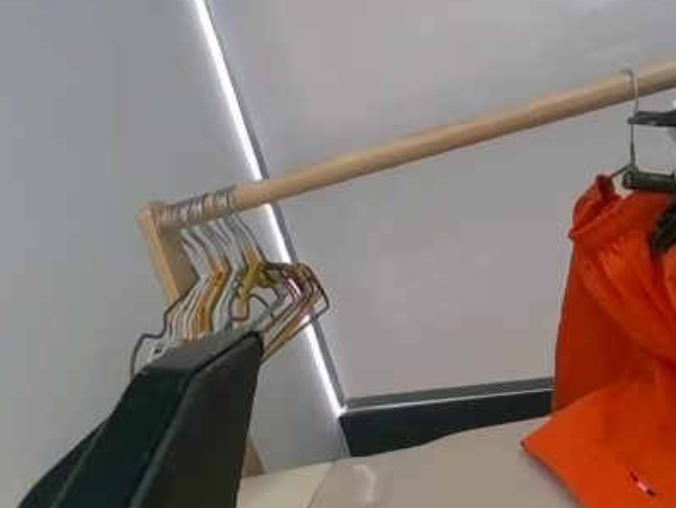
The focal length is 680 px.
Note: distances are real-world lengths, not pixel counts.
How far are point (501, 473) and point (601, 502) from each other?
4.95 inches

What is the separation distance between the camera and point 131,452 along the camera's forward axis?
0.228 feet

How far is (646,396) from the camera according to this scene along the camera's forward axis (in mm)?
592

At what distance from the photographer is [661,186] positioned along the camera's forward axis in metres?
0.476

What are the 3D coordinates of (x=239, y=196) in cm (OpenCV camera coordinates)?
(-10.5, -6.1, 76.0)

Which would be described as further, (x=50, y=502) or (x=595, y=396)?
(x=595, y=396)

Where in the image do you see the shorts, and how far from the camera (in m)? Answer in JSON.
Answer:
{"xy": [646, 369], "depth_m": 0.613}

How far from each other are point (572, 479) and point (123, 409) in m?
0.525

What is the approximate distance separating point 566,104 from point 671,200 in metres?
0.140

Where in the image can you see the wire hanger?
(632,82)

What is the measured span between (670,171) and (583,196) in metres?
0.135

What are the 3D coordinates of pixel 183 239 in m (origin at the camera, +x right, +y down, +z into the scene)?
(-0.172, -0.015, 0.790)

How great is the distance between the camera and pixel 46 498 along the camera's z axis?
0.068 m

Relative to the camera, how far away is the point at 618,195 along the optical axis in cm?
57.6

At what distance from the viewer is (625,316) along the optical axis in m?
0.564

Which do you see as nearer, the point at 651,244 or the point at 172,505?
the point at 172,505

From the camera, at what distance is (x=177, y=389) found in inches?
3.08

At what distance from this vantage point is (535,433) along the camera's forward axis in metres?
0.614

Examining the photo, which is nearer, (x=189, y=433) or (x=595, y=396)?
(x=189, y=433)
